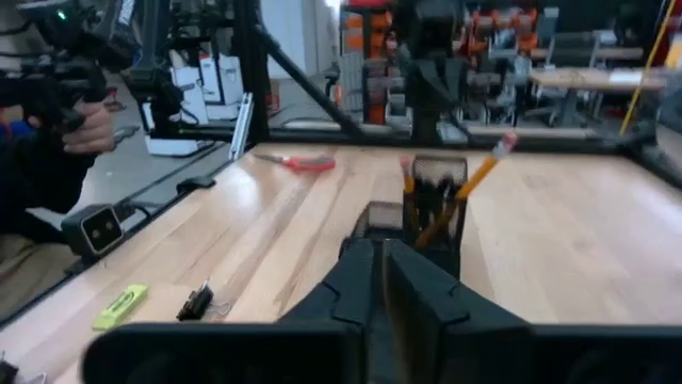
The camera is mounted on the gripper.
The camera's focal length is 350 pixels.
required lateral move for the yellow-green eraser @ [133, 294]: left
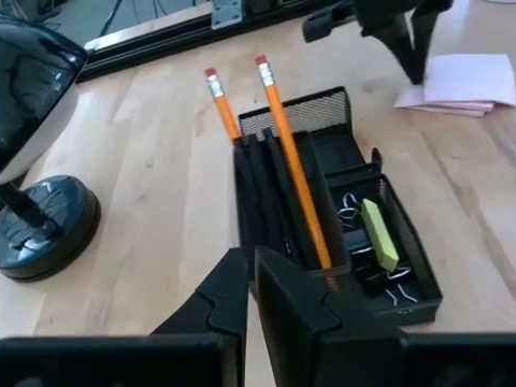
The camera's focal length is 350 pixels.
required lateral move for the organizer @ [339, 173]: right
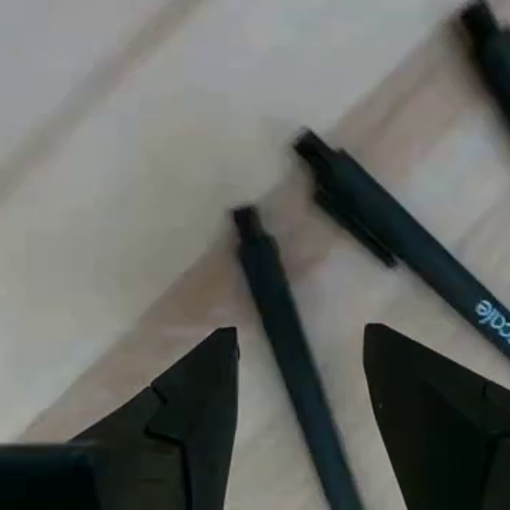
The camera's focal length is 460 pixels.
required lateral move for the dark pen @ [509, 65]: right
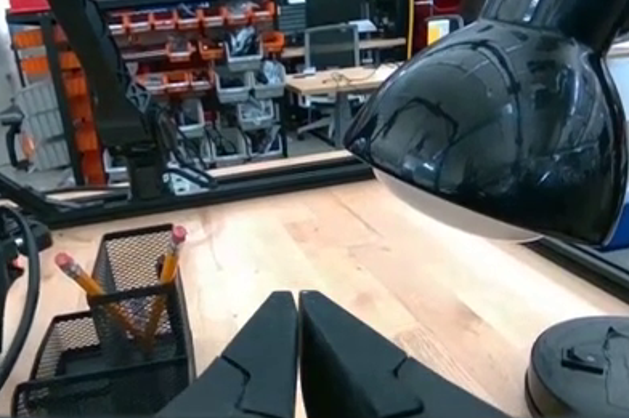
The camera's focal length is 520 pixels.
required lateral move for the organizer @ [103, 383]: left
